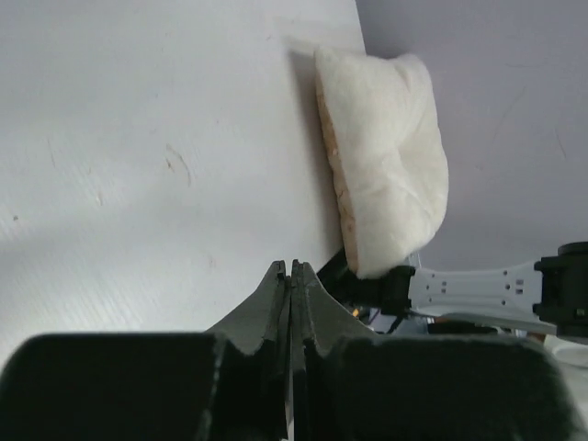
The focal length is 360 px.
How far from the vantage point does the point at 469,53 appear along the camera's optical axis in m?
0.664

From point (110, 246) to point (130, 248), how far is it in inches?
0.73

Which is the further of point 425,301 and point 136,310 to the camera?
point 425,301

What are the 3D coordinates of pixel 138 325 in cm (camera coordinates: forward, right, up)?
(34.7, -15.3, -9.6)

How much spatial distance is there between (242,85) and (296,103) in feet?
0.352

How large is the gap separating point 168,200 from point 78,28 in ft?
0.550

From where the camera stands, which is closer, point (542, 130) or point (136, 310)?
point (136, 310)

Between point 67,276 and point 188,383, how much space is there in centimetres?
32.5

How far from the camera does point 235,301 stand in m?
0.444

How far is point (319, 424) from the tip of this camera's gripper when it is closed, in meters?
0.096

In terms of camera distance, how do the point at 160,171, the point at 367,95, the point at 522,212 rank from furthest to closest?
the point at 522,212, the point at 367,95, the point at 160,171

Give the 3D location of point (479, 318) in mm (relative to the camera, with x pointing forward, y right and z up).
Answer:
(457, 234, -118)

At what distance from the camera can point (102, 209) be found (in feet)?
1.053

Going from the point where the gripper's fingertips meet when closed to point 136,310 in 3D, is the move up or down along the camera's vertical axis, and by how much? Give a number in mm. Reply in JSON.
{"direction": "down", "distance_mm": 64}

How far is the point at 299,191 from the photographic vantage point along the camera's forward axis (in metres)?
0.540

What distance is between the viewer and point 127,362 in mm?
32

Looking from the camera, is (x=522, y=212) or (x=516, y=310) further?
(x=522, y=212)

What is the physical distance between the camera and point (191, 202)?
15.52 inches

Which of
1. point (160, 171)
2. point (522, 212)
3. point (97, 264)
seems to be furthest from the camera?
point (522, 212)

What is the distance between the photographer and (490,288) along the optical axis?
0.431 meters

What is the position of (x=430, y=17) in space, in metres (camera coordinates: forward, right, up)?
(0.674, 0.254, 0.394)

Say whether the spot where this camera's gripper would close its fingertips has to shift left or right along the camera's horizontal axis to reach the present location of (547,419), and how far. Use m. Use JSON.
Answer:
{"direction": "right", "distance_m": 0.022}

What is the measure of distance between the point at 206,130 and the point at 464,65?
1.761 ft

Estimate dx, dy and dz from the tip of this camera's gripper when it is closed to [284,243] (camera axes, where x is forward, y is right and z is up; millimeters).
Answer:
(365, -15, -7)

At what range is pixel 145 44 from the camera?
35.3cm

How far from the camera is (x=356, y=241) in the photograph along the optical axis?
56.5 centimetres

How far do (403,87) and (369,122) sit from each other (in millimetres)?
119
